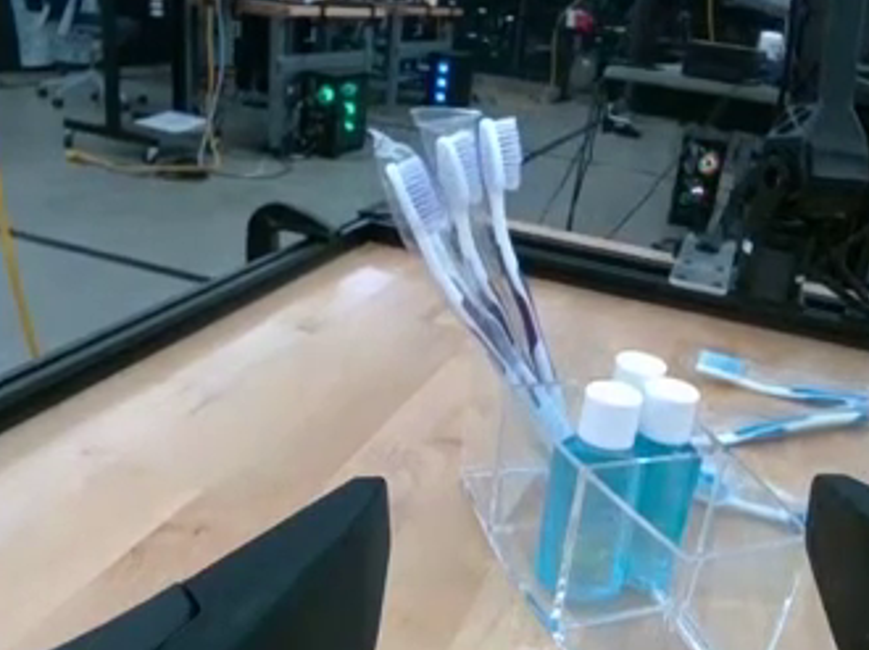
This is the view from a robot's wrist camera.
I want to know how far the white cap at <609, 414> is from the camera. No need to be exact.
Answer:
Close to 34 cm.
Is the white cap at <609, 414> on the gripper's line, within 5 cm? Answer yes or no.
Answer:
no
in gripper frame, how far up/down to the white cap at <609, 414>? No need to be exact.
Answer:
It's 8 cm down.
